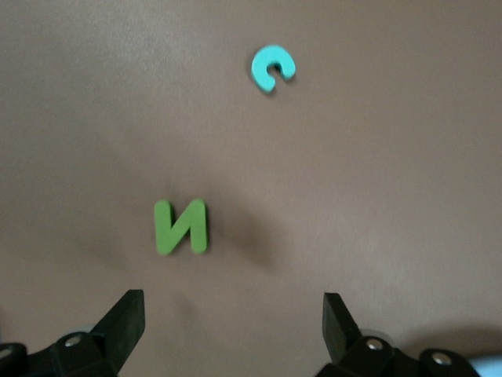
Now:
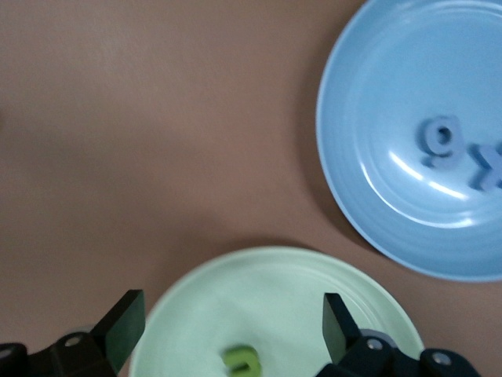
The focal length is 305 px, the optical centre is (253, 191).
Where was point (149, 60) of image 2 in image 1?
[204, 350]
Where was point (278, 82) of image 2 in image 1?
out of view
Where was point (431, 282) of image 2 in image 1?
out of view
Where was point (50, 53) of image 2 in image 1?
[97, 317]
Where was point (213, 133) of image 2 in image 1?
out of view
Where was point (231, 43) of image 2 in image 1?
[293, 353]
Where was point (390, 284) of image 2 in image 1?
out of view
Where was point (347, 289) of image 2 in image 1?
out of view
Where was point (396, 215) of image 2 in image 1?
out of view
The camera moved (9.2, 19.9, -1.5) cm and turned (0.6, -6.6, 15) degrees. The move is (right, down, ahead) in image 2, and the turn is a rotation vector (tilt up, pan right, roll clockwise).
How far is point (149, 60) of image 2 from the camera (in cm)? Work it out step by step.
Same point in image 1: (204, 350)
Lens distortion: small
Corrected for the turn = (204, 350) rotated by (-0.6, 6.6, -15) degrees = (282, 356)
Disparity in y = 356 − 60 = 296 px
Pixels from centre = 356 − 191 = 165 px
Depth = (focal length × move down − pixels from centre × move ahead) ÷ disparity = (305 × 19.9 − 165 × (-1.5)) ÷ 296 = (6069.5 − (-247.5)) ÷ 296 = 6317 ÷ 296 = 21.3 cm
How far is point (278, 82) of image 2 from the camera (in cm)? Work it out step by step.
Same point in image 1: out of view, so can't triangulate
Estimated depth ≈ 21.1 cm
